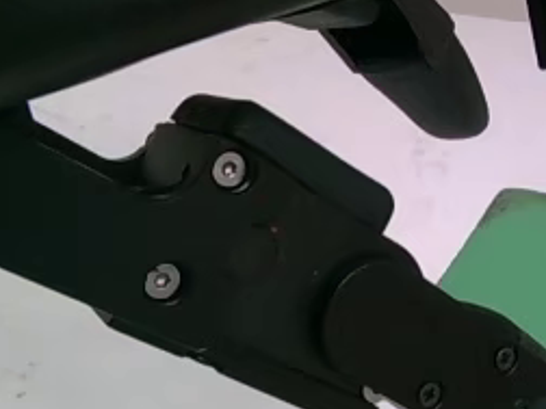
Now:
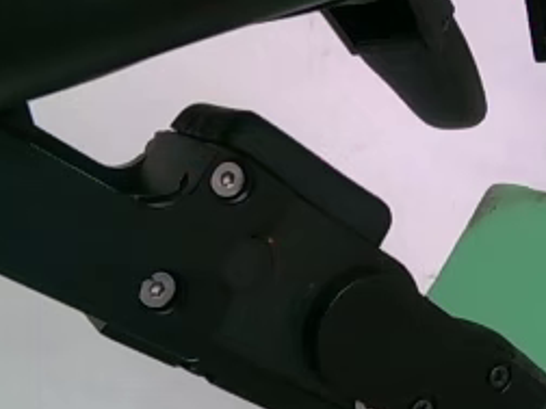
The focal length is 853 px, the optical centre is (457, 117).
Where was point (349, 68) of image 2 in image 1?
[452, 219]
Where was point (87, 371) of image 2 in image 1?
out of view
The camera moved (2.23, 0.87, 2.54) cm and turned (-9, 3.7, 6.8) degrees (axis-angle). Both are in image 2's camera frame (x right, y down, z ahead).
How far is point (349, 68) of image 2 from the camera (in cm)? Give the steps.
Same point in image 1: (452, 219)
Lens distortion: small
With the camera's turn undone = (452, 219) rotated by (9, -3.7, -6.8) degrees = (401, 88)
Parallax in x = 401 - 349 = 52 px
Pixels from centre = 401 - 457 = -56 px
Depth = (focal length * move right - pixels from centre * move ahead) / parallax = (853 * 2.23 - (-56) * 2.54) / 52 = (1902.19 - (-142.24)) / 52 = 2044.43 / 52 = 39.3 cm
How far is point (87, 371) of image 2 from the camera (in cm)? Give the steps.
Same point in image 1: out of view, so can't triangulate
Depth ~ 27.7 cm
